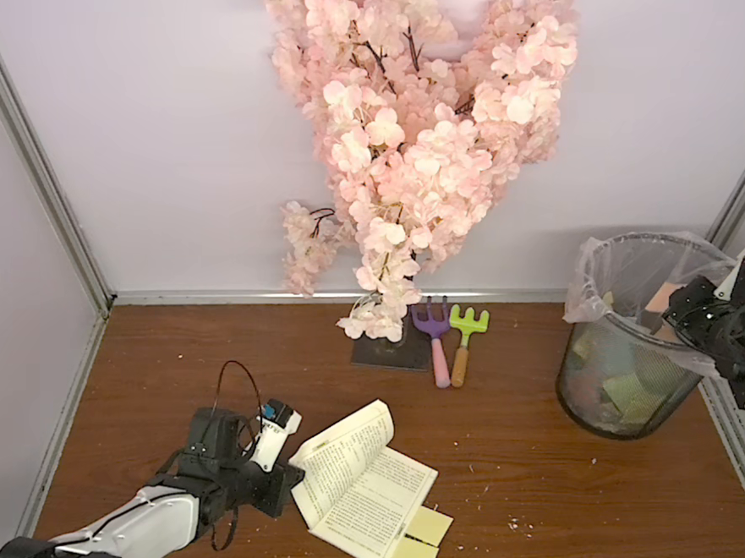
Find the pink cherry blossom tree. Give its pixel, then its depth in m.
(403, 140), 0.674 m
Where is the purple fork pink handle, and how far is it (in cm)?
(432, 325), 118.4 cm
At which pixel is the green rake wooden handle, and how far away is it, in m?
(467, 323), 1.196 m
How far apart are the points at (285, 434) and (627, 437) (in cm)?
57.2
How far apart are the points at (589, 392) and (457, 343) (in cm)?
27.2
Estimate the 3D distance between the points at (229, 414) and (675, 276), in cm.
71.3
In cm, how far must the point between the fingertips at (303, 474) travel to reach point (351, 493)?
8.8
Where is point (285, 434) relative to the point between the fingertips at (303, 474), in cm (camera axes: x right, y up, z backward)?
-1.7, 7.0, 7.8
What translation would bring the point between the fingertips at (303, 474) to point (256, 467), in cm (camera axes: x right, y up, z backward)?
-5.3, 2.9, 9.9
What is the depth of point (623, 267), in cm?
98.0
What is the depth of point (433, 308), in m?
1.214
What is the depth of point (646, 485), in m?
0.979
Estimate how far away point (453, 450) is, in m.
1.014
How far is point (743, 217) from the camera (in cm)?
107.9
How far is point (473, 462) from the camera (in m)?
1.005
